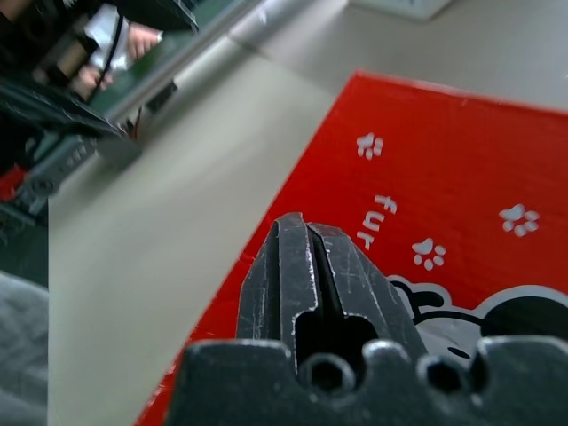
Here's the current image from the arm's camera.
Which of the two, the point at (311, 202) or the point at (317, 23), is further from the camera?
The point at (317, 23), by depth.

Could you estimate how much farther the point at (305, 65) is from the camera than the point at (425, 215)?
25.3 cm more distance.

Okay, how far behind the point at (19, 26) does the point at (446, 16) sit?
Around 12.6 cm deeper.

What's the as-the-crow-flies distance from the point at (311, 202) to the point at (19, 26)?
Straight line: 17.0 cm.

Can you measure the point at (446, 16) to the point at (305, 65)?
I'd say 14.5 cm.

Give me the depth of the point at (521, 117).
13.3 cm, roughly.

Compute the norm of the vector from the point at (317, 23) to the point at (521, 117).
Around 33.2 cm.

